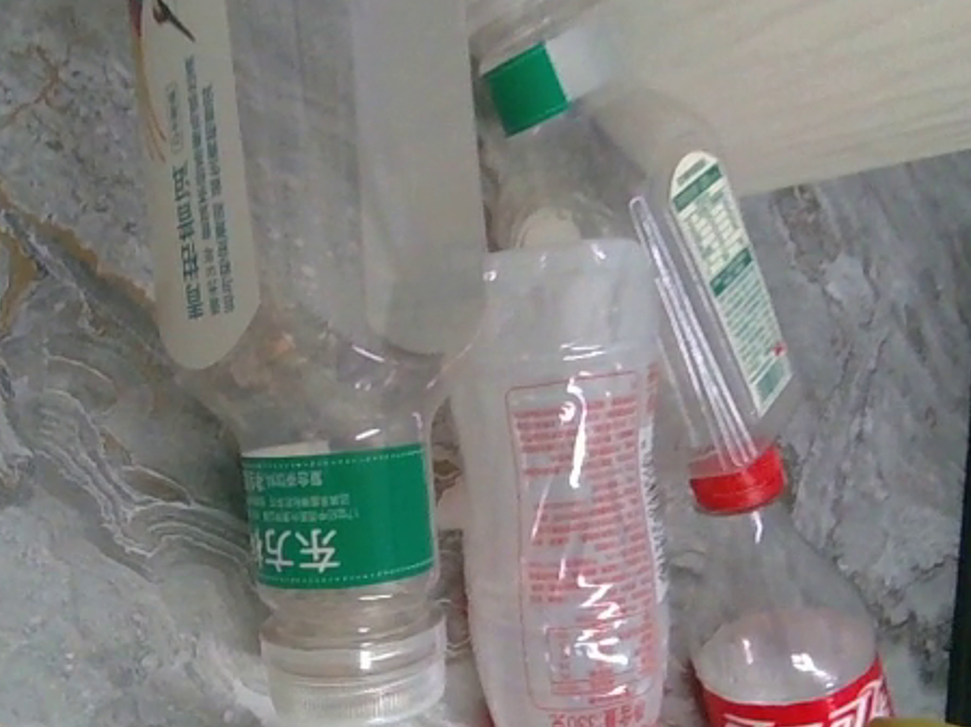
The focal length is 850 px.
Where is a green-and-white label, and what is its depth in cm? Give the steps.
Location: (702, 197)
Opposite edges: (684, 158), (781, 389)
Apparent size = sqrt((781 - 684)**2 + (389 - 158)**2) = 251 px
Physical size ~ 7.5 cm
Distance = focal length * physical size / apparent size = 850 * 7.5 / 251 = 25.4 cm
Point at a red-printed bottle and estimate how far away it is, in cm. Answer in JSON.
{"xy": [780, 628], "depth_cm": 28.2}
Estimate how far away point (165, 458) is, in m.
0.192
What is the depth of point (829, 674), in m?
0.276
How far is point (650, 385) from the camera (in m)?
0.209
